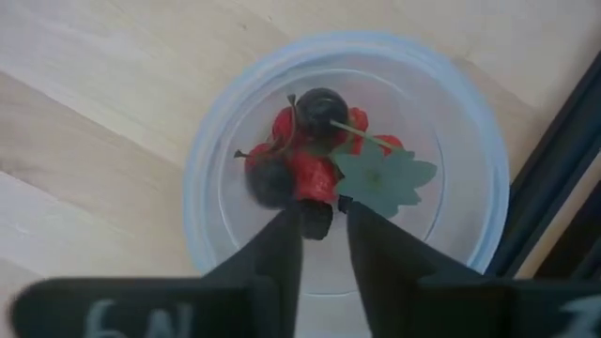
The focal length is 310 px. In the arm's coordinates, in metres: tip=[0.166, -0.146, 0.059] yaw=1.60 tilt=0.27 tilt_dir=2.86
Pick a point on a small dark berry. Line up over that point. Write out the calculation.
Small dark berry: at (310, 222)
Where the gripper would land: (319, 205)
Error right in the image: about -0.004 m
Error up in the image: about -0.009 m
Image right, in the arm's axes = (cos(yaw), sin(yaw)) = (cos(1.60), sin(1.60)) = (-0.029, 1.000)
Image up, in the arm's axes = (-sin(yaw), cos(yaw)) = (-1.000, -0.029)
Move = error right * image right + error up * image up = -0.004 * (-0.029, 1.000) + (-0.009) * (-1.000, -0.029) = (0.009, -0.004) m
New position = tip + move = (0.166, -0.146) + (0.009, -0.004) = (0.175, -0.150) m
Distance to move = sqrt(0.009^2 + (-0.004)^2) = 0.010 m
Lined up already (within 0.02 m)? 0.010 < 0.02, so yes
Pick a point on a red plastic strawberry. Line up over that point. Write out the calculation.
Red plastic strawberry: at (312, 167)
Where the gripper would land: (319, 205)
Error right in the image: about -0.004 m
Error up in the image: about 0.017 m
Image right, in the arm's axes = (cos(yaw), sin(yaw)) = (cos(1.60), sin(1.60)) = (-0.029, 1.000)
Image up, in the arm's axes = (-sin(yaw), cos(yaw)) = (-1.000, -0.029)
Move = error right * image right + error up * image up = -0.004 * (-0.029, 1.000) + 0.017 * (-1.000, -0.029) = (-0.017, -0.004) m
New position = tip + move = (0.166, -0.146) + (-0.017, -0.004) = (0.149, -0.150) m
Distance to move = sqrt((-0.017)^2 + (-0.004)^2) = 0.017 m
Lined up already (within 0.02 m)? 0.017 < 0.02, so yes
